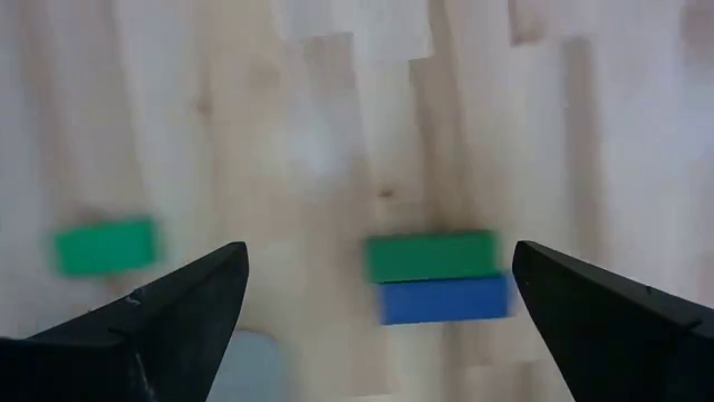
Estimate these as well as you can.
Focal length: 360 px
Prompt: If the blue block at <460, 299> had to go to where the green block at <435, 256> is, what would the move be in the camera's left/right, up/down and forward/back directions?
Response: Left: 1.4 centimetres, up: 2.4 centimetres, back: 0.1 centimetres.

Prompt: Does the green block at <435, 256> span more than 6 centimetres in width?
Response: No.

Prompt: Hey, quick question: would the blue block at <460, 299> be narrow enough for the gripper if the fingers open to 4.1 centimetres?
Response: Yes.

